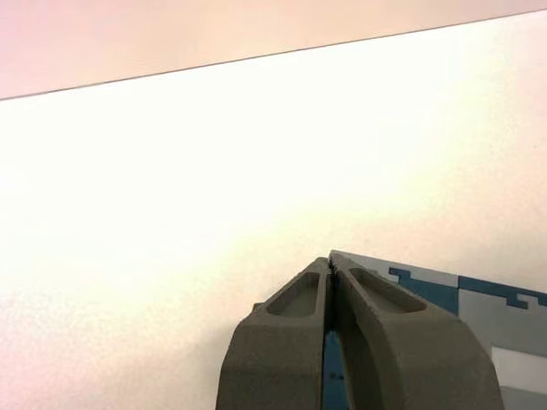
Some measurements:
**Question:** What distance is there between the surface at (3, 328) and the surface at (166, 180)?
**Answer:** Just about 7.7 inches.

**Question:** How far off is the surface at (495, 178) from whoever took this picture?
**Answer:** 16.7 inches from the camera.

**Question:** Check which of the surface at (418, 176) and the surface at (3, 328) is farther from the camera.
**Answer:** The surface at (418, 176), by depth.

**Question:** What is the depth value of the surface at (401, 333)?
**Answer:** It's 3.0 inches away.

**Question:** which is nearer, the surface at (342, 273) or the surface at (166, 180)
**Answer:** The surface at (342, 273).

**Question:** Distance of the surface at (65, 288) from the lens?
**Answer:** The depth is 14.4 inches.

